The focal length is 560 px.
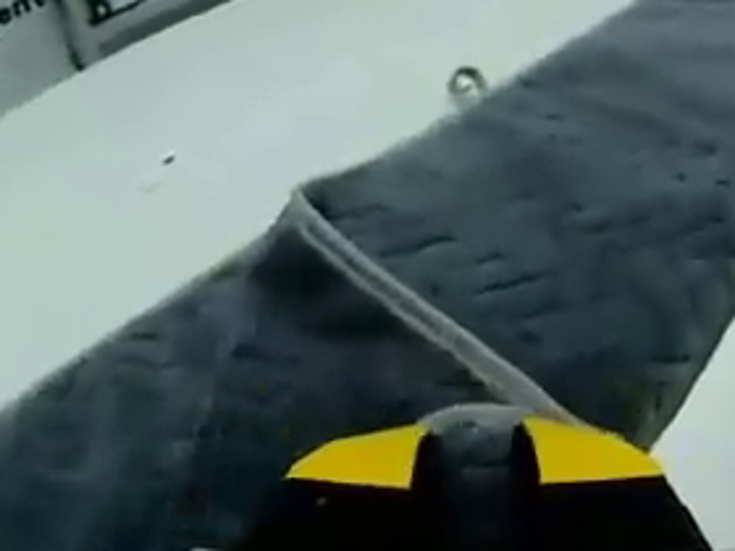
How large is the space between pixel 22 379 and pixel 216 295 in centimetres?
11.0

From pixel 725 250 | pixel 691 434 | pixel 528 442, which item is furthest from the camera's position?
pixel 725 250

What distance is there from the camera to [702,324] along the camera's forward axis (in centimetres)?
14.1

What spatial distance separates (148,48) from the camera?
74.6 centimetres

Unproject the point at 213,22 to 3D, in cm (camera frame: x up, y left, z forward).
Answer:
(36.9, 24.7, 76.2)

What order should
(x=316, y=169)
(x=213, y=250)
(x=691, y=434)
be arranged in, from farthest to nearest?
(x=316, y=169)
(x=213, y=250)
(x=691, y=434)

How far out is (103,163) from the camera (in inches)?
15.77

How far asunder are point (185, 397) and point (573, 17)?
0.394m

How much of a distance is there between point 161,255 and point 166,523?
0.156 metres

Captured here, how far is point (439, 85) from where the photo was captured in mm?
340

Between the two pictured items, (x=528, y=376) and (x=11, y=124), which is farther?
(x=11, y=124)

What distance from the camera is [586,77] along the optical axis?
269 mm

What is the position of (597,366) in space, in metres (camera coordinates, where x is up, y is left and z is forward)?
(-0.025, -0.059, 0.137)

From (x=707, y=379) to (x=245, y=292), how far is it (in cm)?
15.6

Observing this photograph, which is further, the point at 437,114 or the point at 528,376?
the point at 437,114

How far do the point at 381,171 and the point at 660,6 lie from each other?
270 mm

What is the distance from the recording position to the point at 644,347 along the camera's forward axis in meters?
0.138

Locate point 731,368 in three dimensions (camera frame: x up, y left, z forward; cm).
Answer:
(-3.1, -10.1, 13.4)

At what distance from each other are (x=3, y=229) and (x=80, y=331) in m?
0.199

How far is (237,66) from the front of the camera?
19.86 inches

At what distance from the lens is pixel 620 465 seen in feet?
0.294

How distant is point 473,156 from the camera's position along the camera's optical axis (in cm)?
23.5
